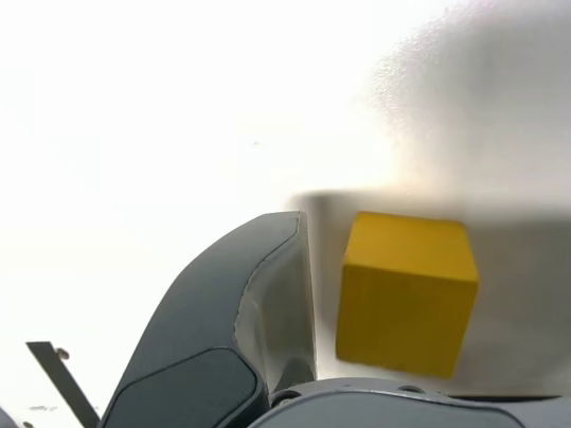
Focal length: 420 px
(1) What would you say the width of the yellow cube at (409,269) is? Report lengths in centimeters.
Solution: ~3.8 cm
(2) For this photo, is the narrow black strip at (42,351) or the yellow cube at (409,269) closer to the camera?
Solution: the yellow cube
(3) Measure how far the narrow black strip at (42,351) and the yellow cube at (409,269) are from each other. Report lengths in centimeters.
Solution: ~23.6 cm
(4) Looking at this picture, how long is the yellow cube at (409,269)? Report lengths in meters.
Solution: ~0.055 m
